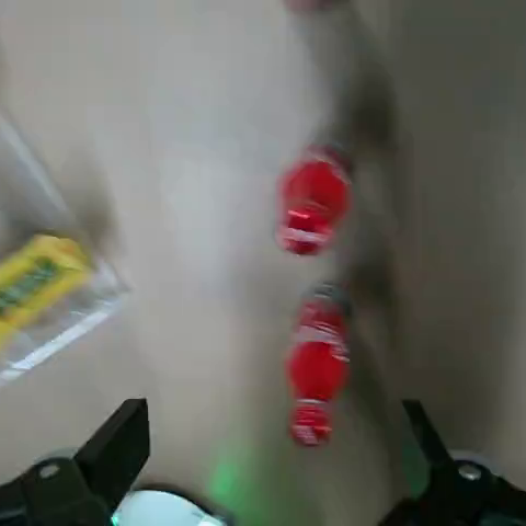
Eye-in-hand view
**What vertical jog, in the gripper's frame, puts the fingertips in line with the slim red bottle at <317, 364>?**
5.2 cm down

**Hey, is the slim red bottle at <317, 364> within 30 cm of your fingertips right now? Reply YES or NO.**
YES

